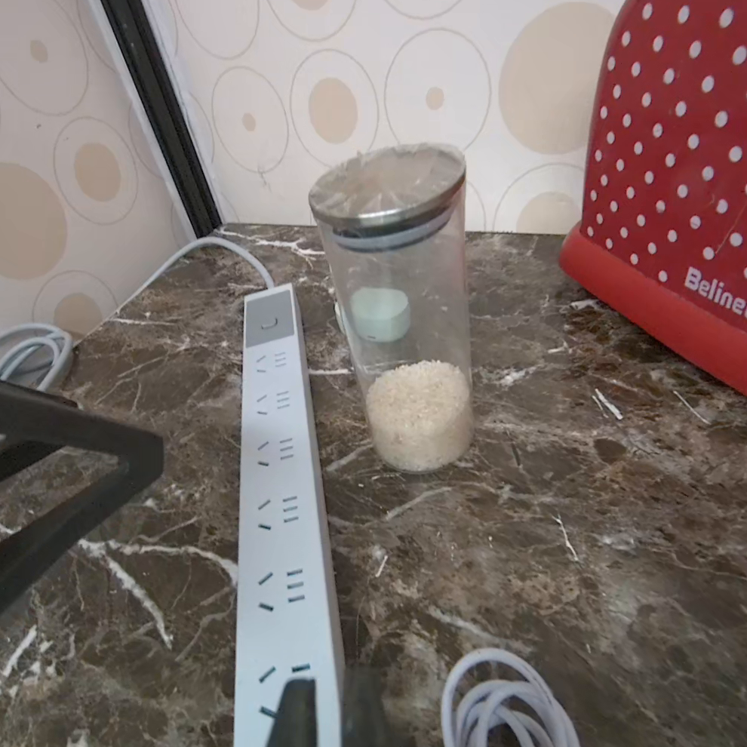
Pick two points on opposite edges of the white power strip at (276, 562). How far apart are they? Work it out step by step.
Physical size ≈ 4.7 cm
Edges: (238, 562), (330, 564)
Apparent size = sqrt((330 - 238)^2 + (564 - 562)^2) = 92 px
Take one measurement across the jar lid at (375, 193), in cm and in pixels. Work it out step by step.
Physical size ≈ 6.5 cm
Edges: (311, 209), (465, 171)
Apparent size = sqrt((465 - 311)^2 + (209 - 171)^2) = 159 px
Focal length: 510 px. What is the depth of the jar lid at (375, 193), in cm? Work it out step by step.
Depth = focal length * physical size / apparent size = 510 * 6.5 / 159 = 20.8 cm
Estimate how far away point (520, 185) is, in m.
0.491
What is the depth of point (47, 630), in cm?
28.7
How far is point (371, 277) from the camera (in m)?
0.224
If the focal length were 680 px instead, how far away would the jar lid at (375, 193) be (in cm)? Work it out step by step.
Depth = focal length * physical size / apparent size = 680 * 6.5 / 159 = 27.8 cm
